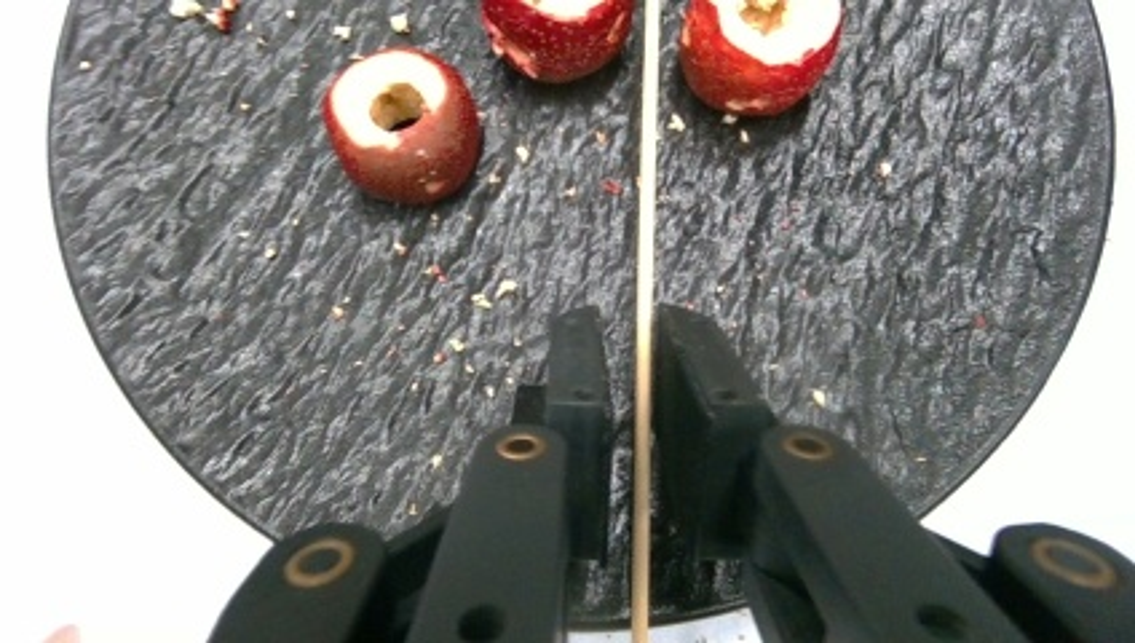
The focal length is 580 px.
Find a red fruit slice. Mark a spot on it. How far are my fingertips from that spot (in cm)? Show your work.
Where the fingertips would meet: at (617, 360), depth: about 11.4 cm
Red fruit slice: at (400, 111), depth: about 11.5 cm
Forward = object depth - fingertip depth = 11.5 - 11.4 = 0.1 cm
Right of the fingertips: about -4.3 cm
Down from the fingertips: about -4.9 cm
Straight-line distance = sqrt(forward^2 + right^2 + down^2) = sqrt(0.1^2 + (-4.3)^2 + (-4.9)^2) = 6.5 cm
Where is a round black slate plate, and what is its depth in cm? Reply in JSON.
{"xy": [892, 285], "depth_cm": 11.4}
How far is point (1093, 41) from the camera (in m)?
0.116
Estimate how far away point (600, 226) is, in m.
0.123
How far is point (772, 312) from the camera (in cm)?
11.6
